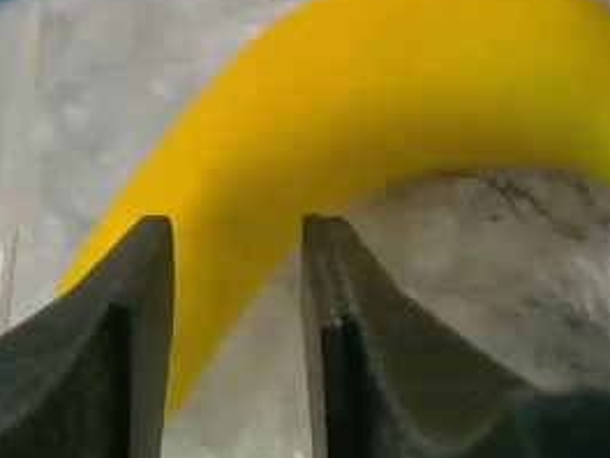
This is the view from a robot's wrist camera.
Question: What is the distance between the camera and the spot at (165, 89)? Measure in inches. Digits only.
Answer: 10

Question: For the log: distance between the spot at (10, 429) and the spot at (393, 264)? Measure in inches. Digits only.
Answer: 5

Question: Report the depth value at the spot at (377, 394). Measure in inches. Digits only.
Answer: 3

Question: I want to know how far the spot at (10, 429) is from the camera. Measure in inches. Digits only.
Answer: 3

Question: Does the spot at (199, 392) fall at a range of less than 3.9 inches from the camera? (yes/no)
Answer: No.

